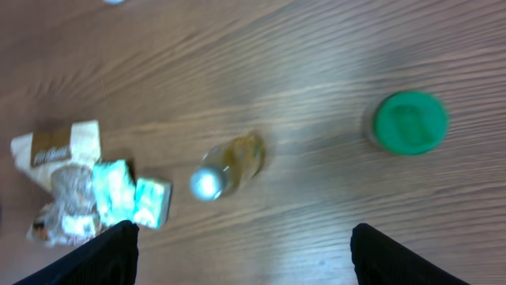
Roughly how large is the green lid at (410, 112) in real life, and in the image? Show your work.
Actual size ≈ 6.4 cm
Edge pixels: (410, 90), (410, 154)
Size in pixels = 154 − 90 = 64 px
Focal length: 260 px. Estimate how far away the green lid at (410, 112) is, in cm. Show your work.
Depth = focal length × actual size ÷ size in pixels = 260 × 6.4 ÷ 64 = 26.0 cm
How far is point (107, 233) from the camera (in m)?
0.08
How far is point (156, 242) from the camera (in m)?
0.45
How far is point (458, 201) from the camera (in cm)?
32.4
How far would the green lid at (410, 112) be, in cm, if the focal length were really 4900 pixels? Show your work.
Depth = focal length × actual size ÷ size in pixels = 4900 × 6.4 ÷ 64 = 490.0 cm
